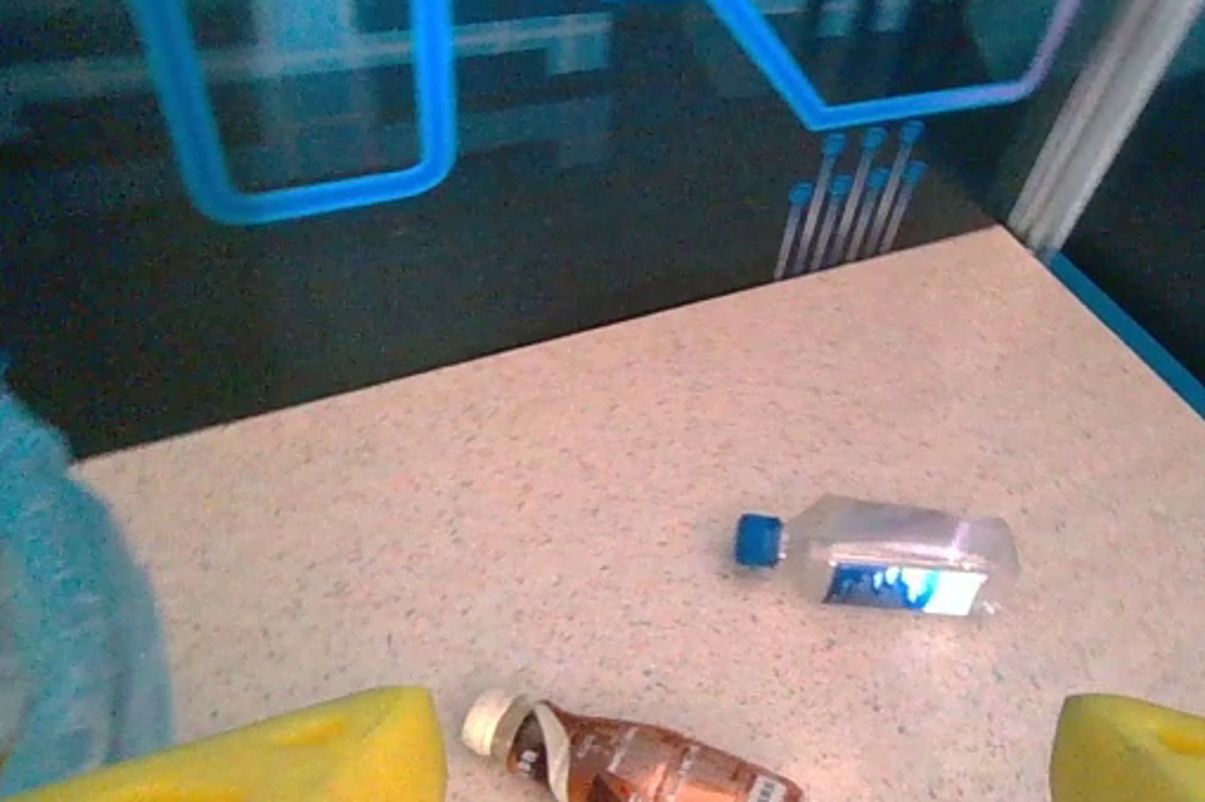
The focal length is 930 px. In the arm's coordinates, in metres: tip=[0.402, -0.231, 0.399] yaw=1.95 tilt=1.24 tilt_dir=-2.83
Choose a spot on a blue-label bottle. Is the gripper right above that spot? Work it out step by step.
Blue-label bottle: pixel (886, 559)
Where the gripper would land: below the image
Error right in the image ≈ 0.150 m
Error up in the image ≈ 0.258 m
Image right, in the arm's axes = (cos(yaw), sin(yaw)) = (cos(1.95), sin(1.95)) = (-0.370, 0.929)
Image up, in the arm's axes = (-sin(yaw), cos(yaw)) = (-0.929, -0.370)
Move = error right × image right + error up × image up = 0.150 × (-0.370, 0.929) + 0.258 × (-0.929, -0.370) = (-0.295, 0.044) m
Target = tip + move = (0.402, -0.231) + (-0.295, 0.044) = (0.107, -0.187) m
Length of the move = √((-0.295)² + 0.044²) = 0.298 m
Lined up (within 0.02 m)? 0.298 ≥ 0.02, so no
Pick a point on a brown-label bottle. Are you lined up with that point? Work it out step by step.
Brown-label bottle: pixel (649, 791)
Where the gripper would land: below the image
Error right in the image ≈ 0.028 m
Error up in the image ≈ 0.118 m
Image right, in the arm's axes = (cos(yaw), sin(yaw)) = (cos(1.95), sin(1.95)) = (-0.370, 0.929)
Image up, in the arm's axes = (-sin(yaw), cos(yaw)) = (-0.929, -0.370)
Move = error right × image right + error up × image up = 0.028 × (-0.370, 0.929) + 0.118 × (-0.929, -0.370) = (-0.120, -0.018) m
Target = tip + move = (0.402, -0.231) + (-0.120, -0.018) = (0.282, -0.249) m
Length of the move = √((-0.120)² + (-0.018)²) = 0.121 m
Lined up (within 0.02 m)? 0.121 ≥ 0.02, so no
